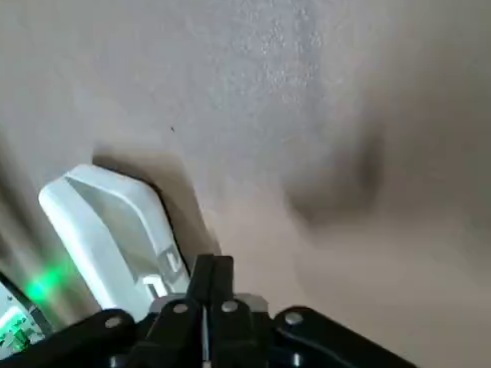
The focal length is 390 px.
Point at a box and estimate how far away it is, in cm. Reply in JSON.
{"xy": [117, 231], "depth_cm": 20.1}
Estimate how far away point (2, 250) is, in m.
0.61
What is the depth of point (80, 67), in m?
0.20
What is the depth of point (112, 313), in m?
0.11
